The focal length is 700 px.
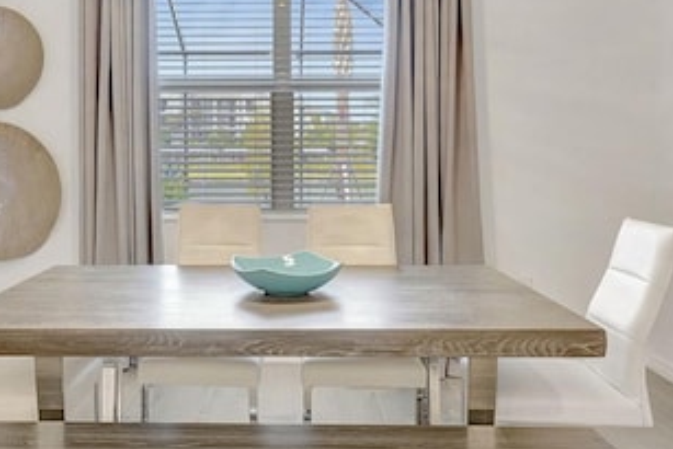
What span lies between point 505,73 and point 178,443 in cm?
278

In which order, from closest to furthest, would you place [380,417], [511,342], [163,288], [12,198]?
[511,342]
[163,288]
[380,417]
[12,198]

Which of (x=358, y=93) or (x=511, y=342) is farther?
(x=358, y=93)

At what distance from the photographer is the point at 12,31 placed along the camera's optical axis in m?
3.53

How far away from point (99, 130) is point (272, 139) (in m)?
0.92

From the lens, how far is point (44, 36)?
359 centimetres

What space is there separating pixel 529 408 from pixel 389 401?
4.18 ft

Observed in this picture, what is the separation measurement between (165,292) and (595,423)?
125 cm

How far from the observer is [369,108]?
3820 mm

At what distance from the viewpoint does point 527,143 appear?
12.5 ft

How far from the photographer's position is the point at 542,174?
12.6 ft

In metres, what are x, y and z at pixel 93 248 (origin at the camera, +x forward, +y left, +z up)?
(3.51, 1.25, -0.12)

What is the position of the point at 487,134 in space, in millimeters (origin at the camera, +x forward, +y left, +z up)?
(3797, -786, 480)

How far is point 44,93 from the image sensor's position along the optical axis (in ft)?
11.9

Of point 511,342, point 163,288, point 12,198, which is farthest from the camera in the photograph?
point 12,198

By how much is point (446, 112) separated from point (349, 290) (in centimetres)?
174

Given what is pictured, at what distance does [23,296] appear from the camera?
1.93m

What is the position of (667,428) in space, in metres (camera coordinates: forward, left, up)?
(3.06, -1.34, -0.83)

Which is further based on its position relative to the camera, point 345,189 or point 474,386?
point 345,189

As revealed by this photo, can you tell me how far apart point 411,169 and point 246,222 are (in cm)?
109

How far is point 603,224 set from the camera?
3.89 metres

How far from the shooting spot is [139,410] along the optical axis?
8.48 feet
